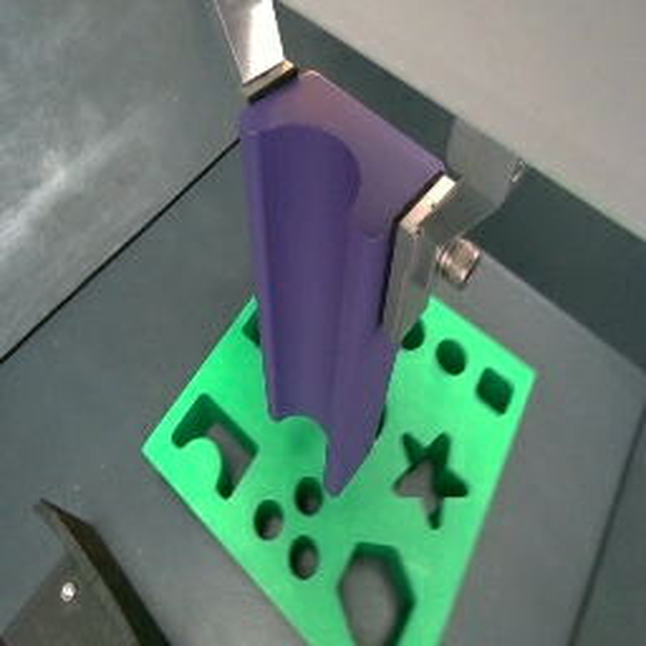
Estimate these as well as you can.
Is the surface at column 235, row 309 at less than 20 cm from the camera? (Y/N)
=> N
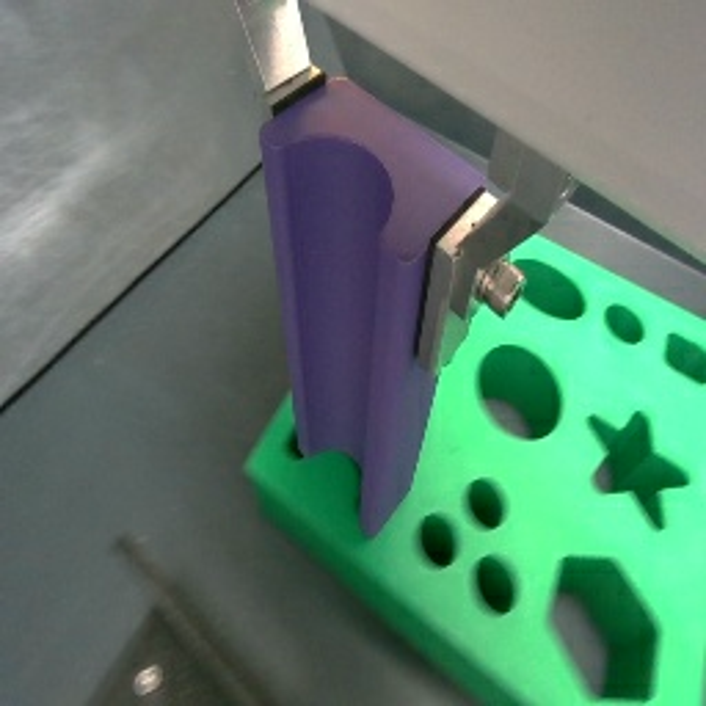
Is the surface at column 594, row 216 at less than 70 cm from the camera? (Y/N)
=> Y
